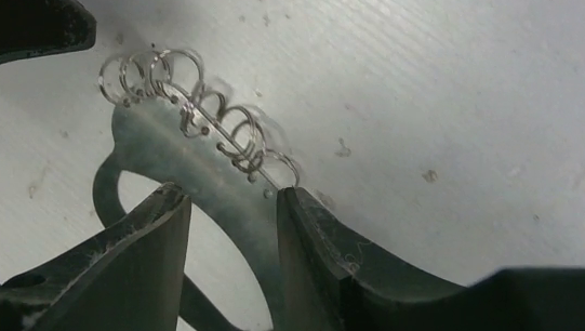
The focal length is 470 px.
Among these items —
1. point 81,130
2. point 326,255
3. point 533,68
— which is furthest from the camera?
point 81,130

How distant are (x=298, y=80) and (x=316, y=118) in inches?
0.71

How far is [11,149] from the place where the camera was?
23.0 cm

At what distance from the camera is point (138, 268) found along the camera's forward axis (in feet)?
0.272

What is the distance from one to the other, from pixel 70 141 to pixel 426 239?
0.174 meters

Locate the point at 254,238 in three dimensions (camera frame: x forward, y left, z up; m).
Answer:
(0.221, 0.018, -0.034)

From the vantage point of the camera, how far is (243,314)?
22.9 centimetres

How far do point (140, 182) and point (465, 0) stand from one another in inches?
6.46

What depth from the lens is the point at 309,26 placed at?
7.88 inches

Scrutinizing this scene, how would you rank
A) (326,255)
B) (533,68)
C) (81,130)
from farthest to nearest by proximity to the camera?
(81,130) > (533,68) > (326,255)

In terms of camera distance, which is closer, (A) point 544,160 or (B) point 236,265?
(A) point 544,160

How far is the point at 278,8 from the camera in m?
0.200

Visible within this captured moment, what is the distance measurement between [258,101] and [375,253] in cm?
13.0

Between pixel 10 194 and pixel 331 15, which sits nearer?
pixel 331 15

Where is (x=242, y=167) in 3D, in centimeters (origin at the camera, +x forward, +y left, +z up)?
(21.5, 2.3, -0.1)

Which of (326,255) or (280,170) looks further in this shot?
(280,170)

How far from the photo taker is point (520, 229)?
0.672 ft

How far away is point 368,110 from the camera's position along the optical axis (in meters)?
0.204

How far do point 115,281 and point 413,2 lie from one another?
0.545 feet

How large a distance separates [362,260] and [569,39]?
153 millimetres

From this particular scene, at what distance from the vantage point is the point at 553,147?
0.197m

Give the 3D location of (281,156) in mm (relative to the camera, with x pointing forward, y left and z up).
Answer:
(212, 5, 4)

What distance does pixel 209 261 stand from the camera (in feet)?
0.742
